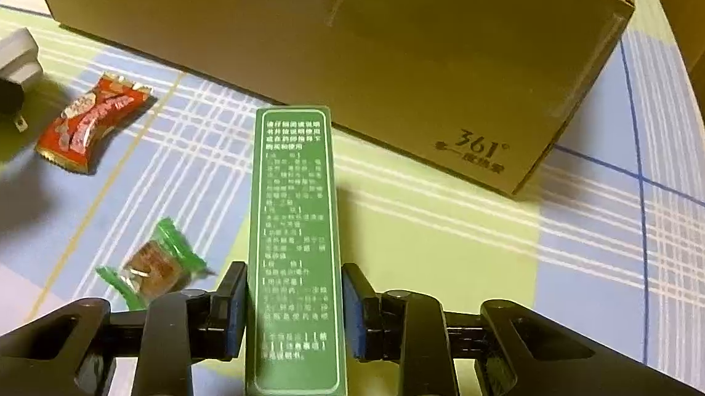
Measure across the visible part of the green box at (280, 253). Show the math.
True size ≈ 2.7 cm
Endpoints: (248, 253), (339, 253)
Size in the image = 339 - 248 = 91 px
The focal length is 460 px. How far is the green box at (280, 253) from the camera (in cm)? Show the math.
Distance from the camera = focal length · true size / size in the image = 460 · 2.7 / 91 = 13.6 cm
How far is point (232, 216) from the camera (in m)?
0.223
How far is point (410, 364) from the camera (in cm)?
6.9
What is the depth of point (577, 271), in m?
0.204
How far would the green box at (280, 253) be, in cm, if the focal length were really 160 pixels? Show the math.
Distance from the camera = focal length · true size / size in the image = 160 · 2.7 / 91 = 4.7 cm
